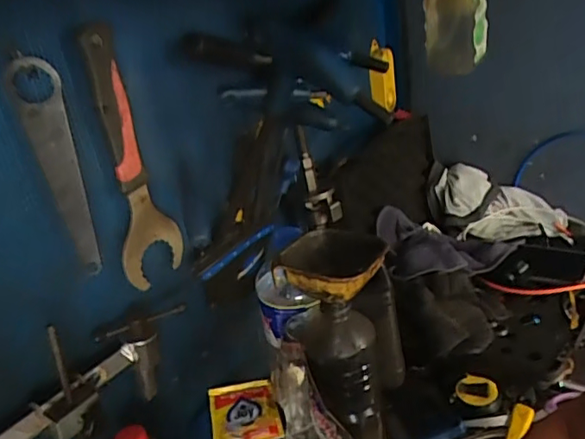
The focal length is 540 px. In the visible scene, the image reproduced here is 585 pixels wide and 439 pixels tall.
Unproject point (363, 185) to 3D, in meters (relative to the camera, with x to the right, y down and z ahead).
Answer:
(0.117, -0.056, 0.896)

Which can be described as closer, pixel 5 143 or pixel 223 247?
pixel 5 143

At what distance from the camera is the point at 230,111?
0.533 m

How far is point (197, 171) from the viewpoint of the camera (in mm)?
611

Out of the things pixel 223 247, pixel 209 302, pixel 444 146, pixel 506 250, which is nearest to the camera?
pixel 223 247

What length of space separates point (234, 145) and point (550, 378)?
49.3cm

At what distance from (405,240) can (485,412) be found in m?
0.291

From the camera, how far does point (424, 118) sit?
3.157 feet

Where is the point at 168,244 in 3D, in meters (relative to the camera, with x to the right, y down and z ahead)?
(-0.130, 0.026, 0.572)

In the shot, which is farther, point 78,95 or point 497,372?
point 497,372

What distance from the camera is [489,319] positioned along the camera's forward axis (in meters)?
0.775

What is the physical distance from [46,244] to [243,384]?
0.321m

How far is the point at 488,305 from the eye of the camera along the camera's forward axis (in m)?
0.791

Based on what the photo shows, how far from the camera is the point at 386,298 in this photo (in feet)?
2.396

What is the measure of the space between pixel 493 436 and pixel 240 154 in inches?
17.66

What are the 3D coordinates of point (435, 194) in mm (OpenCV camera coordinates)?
(262, -47, 997)

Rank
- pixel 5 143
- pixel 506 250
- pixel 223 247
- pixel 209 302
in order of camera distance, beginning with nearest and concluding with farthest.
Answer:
pixel 5 143 < pixel 223 247 < pixel 209 302 < pixel 506 250

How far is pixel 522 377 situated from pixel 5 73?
2.220 feet

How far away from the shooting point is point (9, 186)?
44.0cm

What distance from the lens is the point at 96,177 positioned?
50.0 cm

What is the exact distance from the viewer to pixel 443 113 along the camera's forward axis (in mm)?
966

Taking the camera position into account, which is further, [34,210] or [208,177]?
[208,177]

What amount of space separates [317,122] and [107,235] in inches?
9.95
